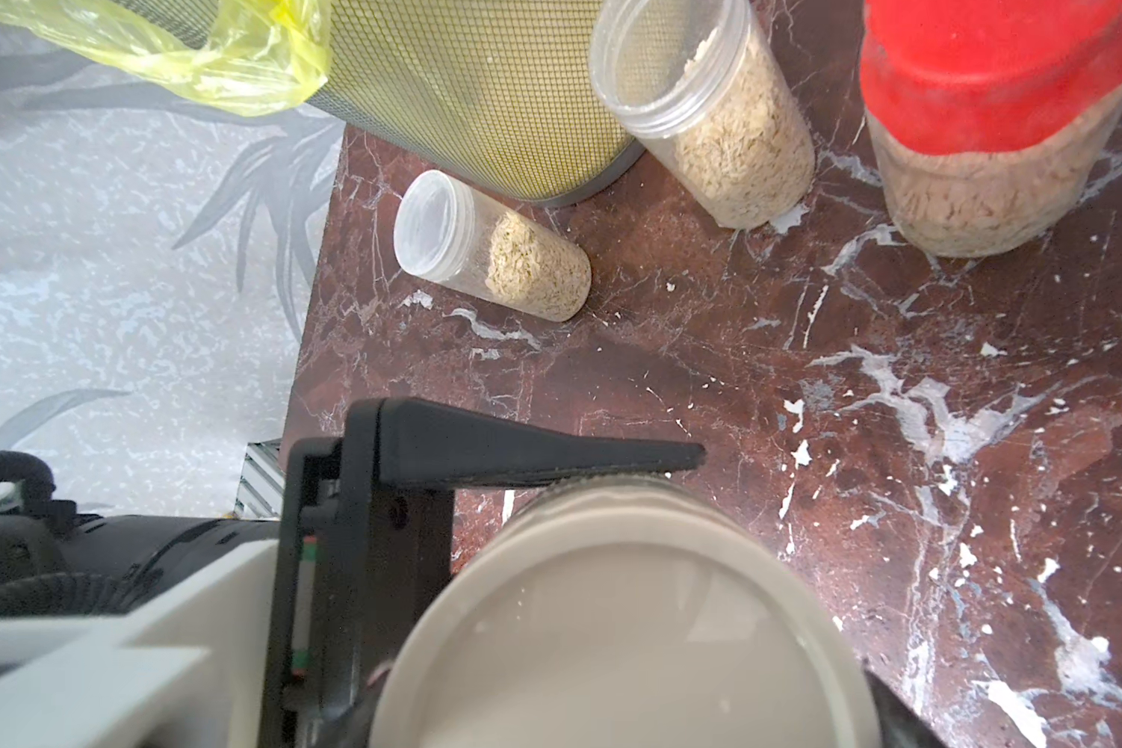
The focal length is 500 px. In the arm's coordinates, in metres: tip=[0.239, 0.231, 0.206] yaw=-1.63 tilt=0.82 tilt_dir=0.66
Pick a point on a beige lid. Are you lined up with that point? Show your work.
Beige lid: at (621, 674)
Going straight down, the gripper lands at: (624, 691)
Gap right in the image ≈ 0.011 m
Gap up in the image ≈ 0.011 m
Image right, in the arm's axes = (cos(yaw), sin(yaw)) = (cos(-1.63), sin(-1.63)) = (-0.059, -0.998)
Image up, in the arm's axes = (-sin(yaw), cos(yaw)) = (0.998, -0.059)
Move = gap right × image right + gap up × image up = 0.011 × (-0.059, -0.998) + 0.011 × (0.998, -0.059) = (0.010, -0.012) m
Target = tip + move = (0.239, 0.231) + (0.010, -0.012) = (0.249, 0.219) m
Distance to move = √(0.010² + (-0.012)²) = 0.016 m
Lined up (within 0.02 m)? 0.016 < 0.02, so yes
